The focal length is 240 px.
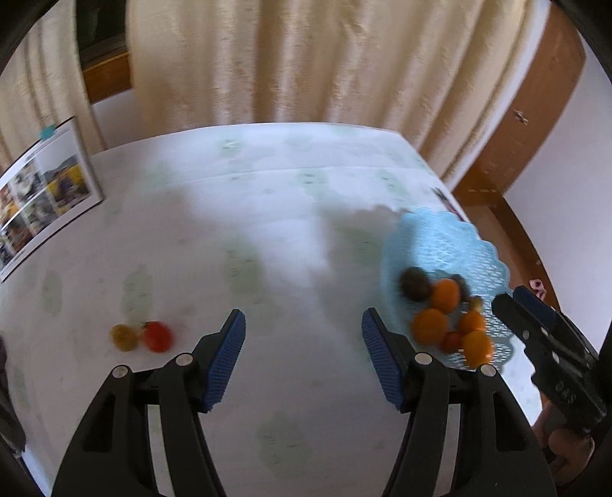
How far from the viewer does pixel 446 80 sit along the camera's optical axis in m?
0.484

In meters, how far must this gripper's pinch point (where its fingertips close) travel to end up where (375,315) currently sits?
0.042

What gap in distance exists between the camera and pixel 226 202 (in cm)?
28.0

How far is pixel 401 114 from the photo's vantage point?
628 millimetres

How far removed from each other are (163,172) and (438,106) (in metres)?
0.806

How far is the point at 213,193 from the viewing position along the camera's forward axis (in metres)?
0.284

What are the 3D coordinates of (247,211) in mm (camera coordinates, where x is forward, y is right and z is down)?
(277, -68, -49)

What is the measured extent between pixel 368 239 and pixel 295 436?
0.768 ft

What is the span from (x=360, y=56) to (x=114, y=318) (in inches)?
26.22

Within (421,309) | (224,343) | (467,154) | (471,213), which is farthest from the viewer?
(471,213)

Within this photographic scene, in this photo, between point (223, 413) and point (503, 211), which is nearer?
point (223, 413)

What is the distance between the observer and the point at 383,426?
0.171 m

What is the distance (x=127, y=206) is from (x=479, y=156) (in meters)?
1.671

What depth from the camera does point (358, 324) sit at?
226 millimetres

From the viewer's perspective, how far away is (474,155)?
1.032 meters

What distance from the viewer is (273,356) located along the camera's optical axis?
0.646ft

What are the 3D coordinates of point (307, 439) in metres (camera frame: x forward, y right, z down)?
(0.159, 0.003, 0.165)

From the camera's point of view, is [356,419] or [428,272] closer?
[356,419]

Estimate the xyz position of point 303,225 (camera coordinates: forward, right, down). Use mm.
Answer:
(279, 0, -32)

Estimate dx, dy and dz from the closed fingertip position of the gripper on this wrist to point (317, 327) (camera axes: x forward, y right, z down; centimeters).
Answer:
(8.8, 1.4, 3.7)

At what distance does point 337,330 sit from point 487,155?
5.312ft

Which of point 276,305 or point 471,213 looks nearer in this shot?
point 276,305

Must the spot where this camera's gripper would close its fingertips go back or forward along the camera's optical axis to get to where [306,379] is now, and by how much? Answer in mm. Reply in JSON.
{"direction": "forward", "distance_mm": 60}

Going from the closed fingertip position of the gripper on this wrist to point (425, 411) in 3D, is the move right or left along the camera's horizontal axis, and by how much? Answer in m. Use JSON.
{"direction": "right", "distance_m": 0.035}

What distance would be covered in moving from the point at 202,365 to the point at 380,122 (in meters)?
0.813

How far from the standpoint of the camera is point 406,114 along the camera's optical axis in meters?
0.642

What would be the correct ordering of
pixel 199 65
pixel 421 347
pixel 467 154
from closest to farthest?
pixel 421 347 < pixel 199 65 < pixel 467 154
